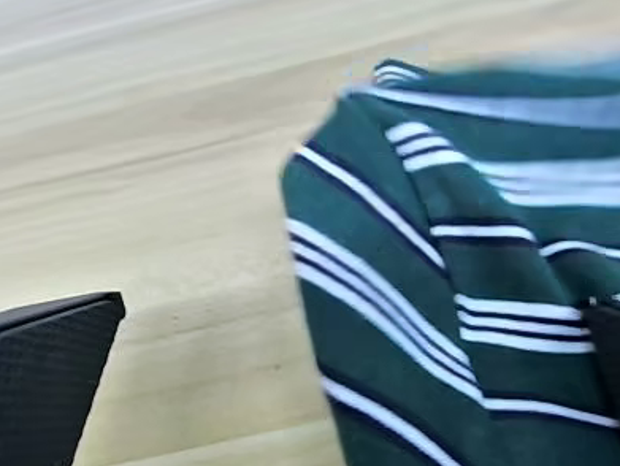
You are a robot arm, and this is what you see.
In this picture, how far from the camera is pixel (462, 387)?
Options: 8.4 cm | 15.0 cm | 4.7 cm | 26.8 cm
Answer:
8.4 cm
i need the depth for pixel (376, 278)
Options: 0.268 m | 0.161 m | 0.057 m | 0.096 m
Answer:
0.096 m
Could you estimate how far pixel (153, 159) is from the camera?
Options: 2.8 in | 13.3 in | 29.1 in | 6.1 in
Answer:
6.1 in
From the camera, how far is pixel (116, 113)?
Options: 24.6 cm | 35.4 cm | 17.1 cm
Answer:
17.1 cm
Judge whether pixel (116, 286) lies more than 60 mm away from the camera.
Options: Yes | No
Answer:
Yes
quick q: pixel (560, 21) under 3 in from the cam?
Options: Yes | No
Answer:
No
